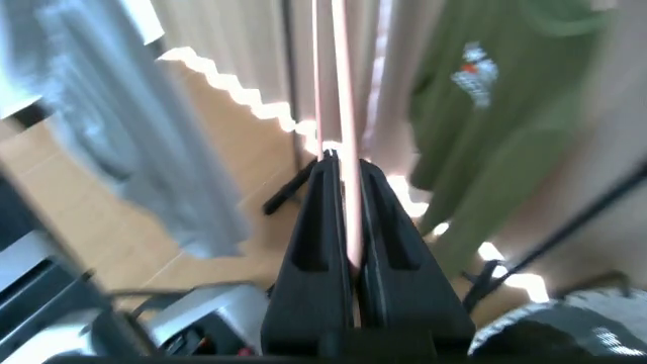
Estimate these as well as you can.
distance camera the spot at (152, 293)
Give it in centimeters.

112 centimetres.

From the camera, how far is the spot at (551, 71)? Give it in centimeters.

31 centimetres.

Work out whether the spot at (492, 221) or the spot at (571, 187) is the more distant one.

The spot at (571, 187).

